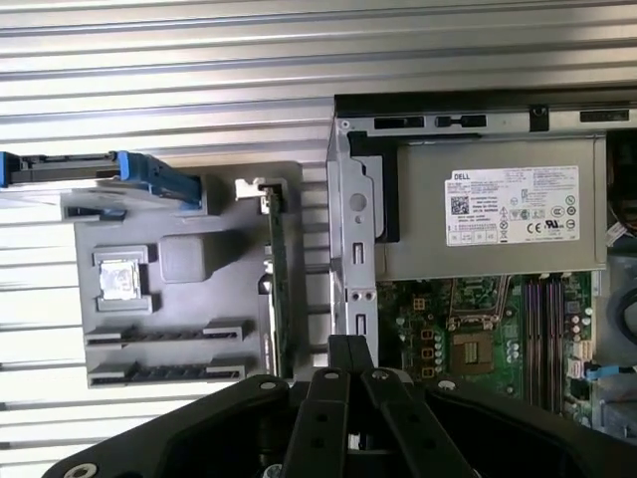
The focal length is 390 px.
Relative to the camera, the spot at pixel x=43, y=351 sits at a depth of 0.38 m.
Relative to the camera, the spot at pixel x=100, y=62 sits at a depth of 0.37 m.
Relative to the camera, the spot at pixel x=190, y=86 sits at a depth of 0.37 m.
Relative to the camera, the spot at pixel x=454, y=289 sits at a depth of 0.37 m.
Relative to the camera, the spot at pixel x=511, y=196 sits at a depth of 0.22 m.
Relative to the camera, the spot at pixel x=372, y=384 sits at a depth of 0.11 m.
